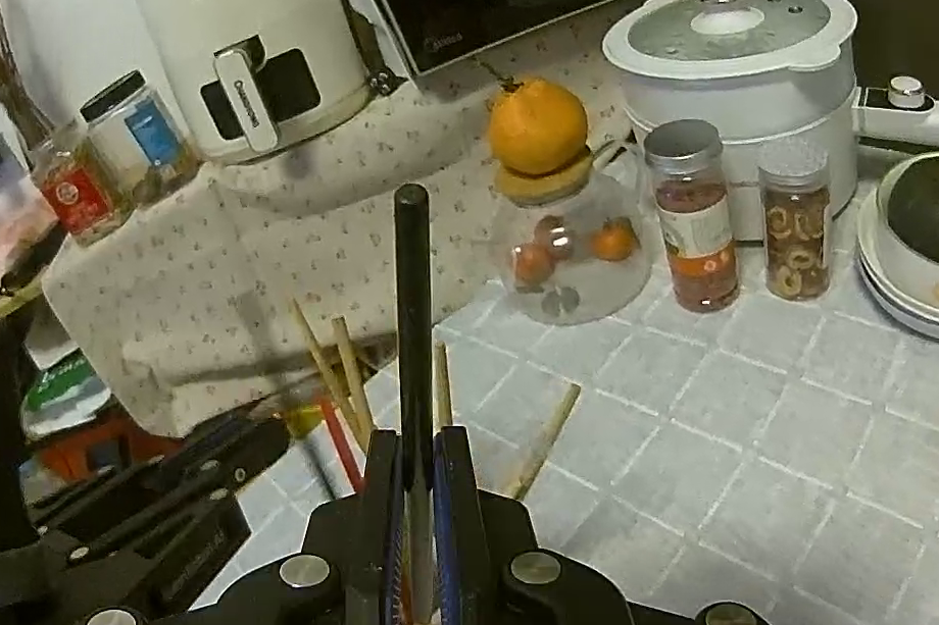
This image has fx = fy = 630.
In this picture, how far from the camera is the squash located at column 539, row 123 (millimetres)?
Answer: It's about 454 millimetres away.
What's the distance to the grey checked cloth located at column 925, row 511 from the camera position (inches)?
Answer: It's 10.7 inches away.
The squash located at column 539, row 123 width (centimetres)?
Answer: Somewhere near 7.5 centimetres.
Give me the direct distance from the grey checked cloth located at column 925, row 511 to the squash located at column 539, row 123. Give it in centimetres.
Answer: My estimate is 38.3 centimetres.
